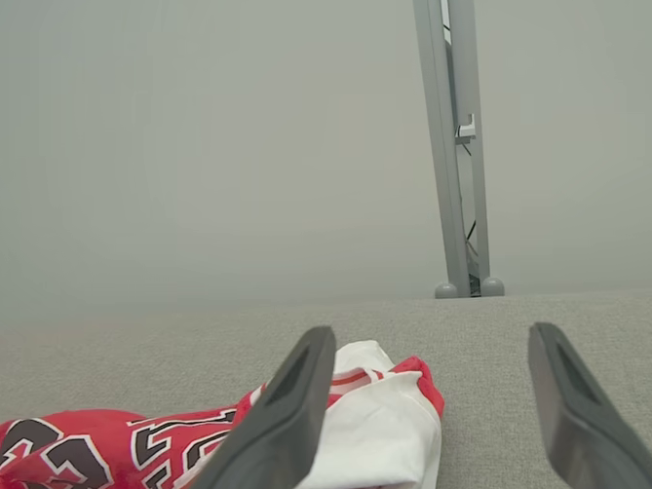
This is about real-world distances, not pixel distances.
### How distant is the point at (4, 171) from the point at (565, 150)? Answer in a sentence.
Going straight from the point at (565, 150) to the point at (4, 171) covers 887 mm.

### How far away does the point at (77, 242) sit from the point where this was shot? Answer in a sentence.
The point at (77, 242) sits 928 mm from the camera.

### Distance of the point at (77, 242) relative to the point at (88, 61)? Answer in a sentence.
The point at (88, 61) and the point at (77, 242) are 305 mm apart.

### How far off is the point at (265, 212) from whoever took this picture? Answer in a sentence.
The point at (265, 212) appears at a camera distance of 808 mm.

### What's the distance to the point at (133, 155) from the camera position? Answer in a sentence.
The z-distance from the camera to the point at (133, 155) is 830 mm.

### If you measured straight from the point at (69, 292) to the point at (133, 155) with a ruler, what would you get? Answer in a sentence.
The distance of the point at (69, 292) from the point at (133, 155) is about 321 mm.

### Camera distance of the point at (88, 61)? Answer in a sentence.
From the lens, the point at (88, 61) is about 789 mm away.

